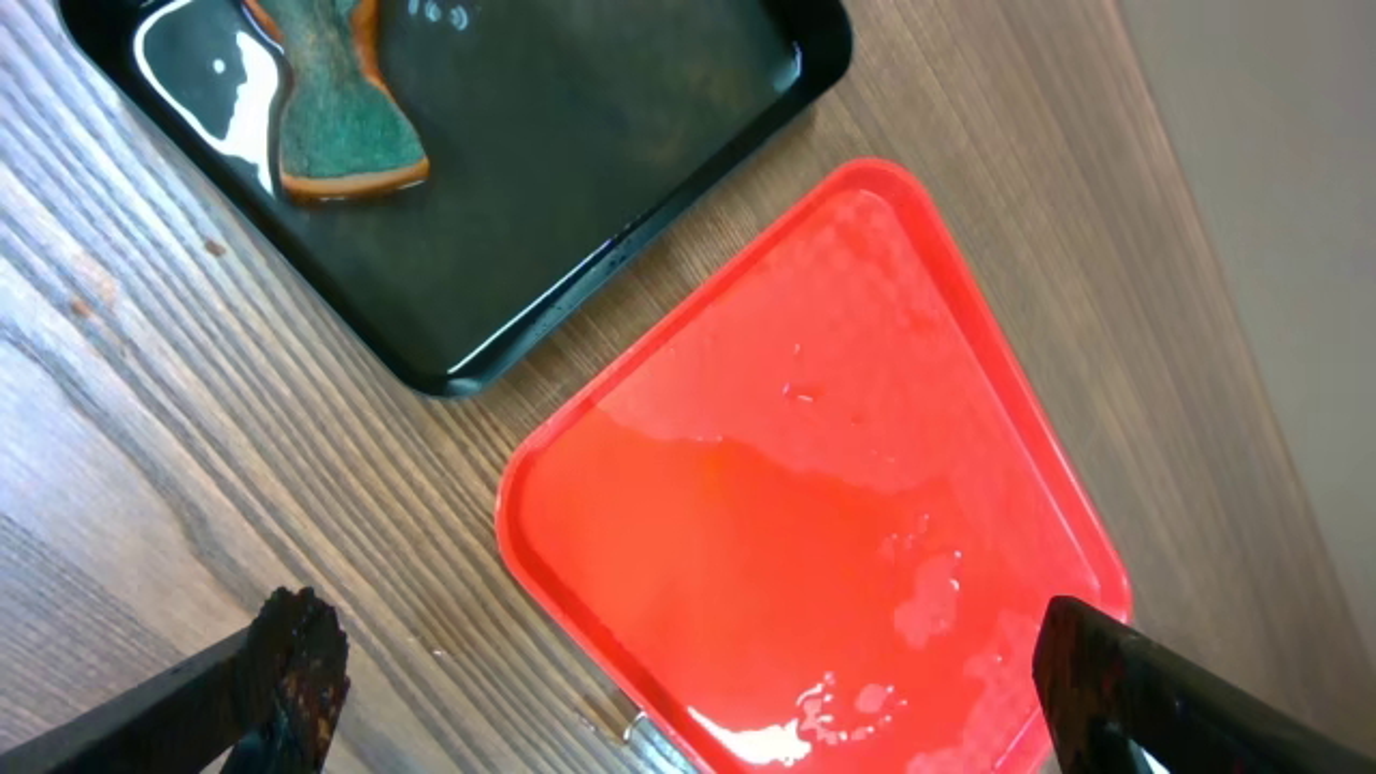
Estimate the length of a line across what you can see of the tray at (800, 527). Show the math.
Actual span ≈ 30.1 cm
Edges: (649, 715), (1028, 388)
Span in pixels = sqrt((1028 - 649)^2 + (715 - 388)^2) = 501 px
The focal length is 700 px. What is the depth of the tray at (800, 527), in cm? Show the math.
Depth = focal length * actual span / span in pixels = 700 * 30.1 / 501 = 42.1 cm
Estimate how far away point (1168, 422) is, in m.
0.529
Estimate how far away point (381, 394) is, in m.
0.296
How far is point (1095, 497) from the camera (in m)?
0.499
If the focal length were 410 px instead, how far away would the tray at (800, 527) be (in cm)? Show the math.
Depth = focal length * actual span / span in pixels = 410 * 30.1 / 501 = 24.6 cm
